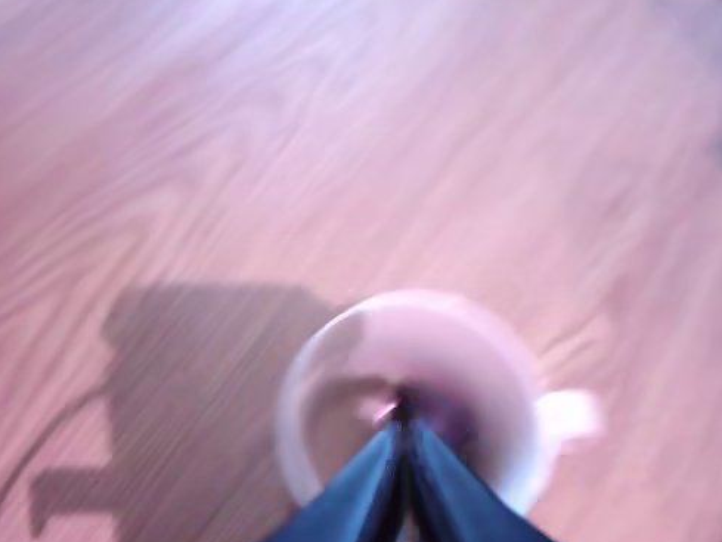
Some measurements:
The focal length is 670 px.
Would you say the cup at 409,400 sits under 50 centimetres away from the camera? yes
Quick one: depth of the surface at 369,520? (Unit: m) 0.092 metres
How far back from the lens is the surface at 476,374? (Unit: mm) 234 millimetres
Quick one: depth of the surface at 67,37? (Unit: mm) 349 millimetres
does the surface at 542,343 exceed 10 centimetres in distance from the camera yes
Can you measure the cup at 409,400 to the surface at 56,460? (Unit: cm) 13.6 centimetres
